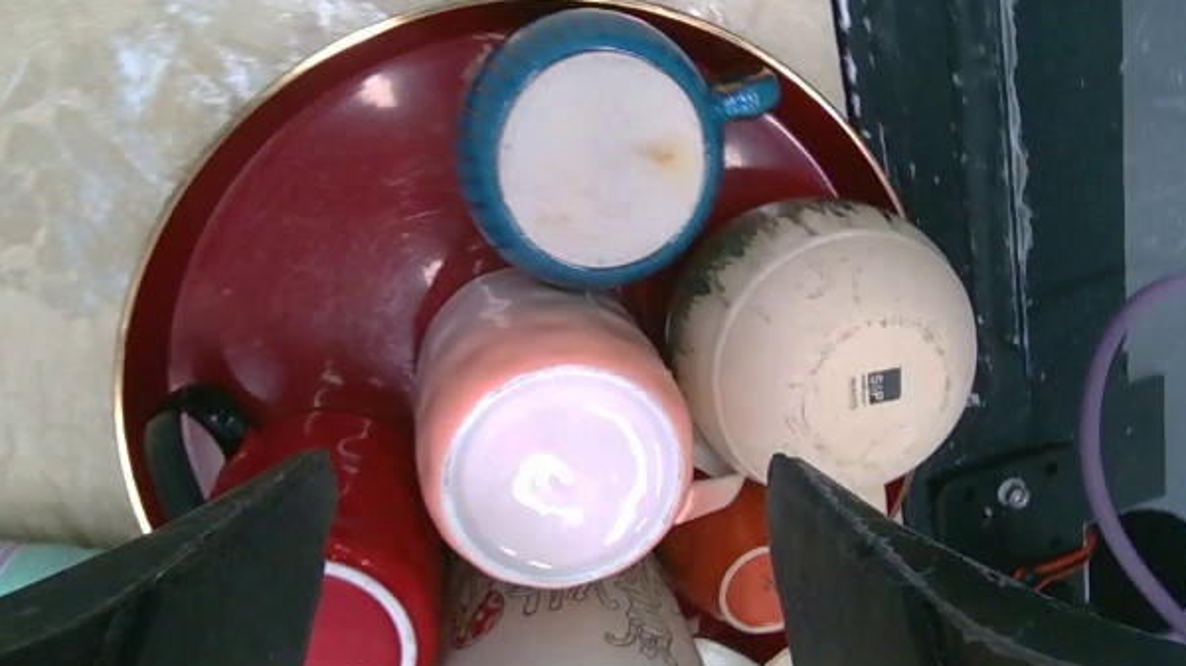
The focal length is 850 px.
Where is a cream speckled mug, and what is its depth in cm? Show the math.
Location: (823, 338)
Endpoints: (667, 323), (974, 364)
Apparent span = sqrt((974 - 667)**2 + (364 - 323)**2) = 310 px
Real span ~ 9.7 cm
Depth = focal length * real span / apparent span = 850 * 9.7 / 310 = 26.6 cm
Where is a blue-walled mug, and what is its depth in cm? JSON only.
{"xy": [595, 151], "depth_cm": 24.5}
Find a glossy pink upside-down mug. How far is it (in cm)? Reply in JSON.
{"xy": [552, 447], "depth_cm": 23.9}
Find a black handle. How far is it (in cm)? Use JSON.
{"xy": [163, 455], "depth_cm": 26.3}
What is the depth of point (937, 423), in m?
0.264
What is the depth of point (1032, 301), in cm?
35.4
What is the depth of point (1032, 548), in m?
0.392
